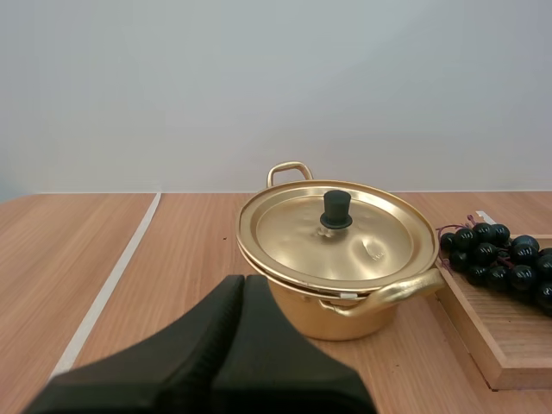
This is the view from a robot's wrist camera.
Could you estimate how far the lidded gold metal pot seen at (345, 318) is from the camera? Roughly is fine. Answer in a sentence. The z-distance from the camera to the lidded gold metal pot seen at (345, 318) is 24cm.
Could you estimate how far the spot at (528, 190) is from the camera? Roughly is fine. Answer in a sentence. The z-distance from the camera to the spot at (528, 190) is 51cm.
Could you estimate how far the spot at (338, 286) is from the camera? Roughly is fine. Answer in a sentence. The z-distance from the camera to the spot at (338, 286) is 22cm.
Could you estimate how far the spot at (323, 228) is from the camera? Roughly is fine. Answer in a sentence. The z-distance from the camera to the spot at (323, 228) is 28cm.
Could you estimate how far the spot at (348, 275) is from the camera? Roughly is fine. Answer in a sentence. The z-distance from the camera to the spot at (348, 275) is 24cm.
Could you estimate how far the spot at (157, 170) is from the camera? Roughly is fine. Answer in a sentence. The z-distance from the camera to the spot at (157, 170) is 47cm.
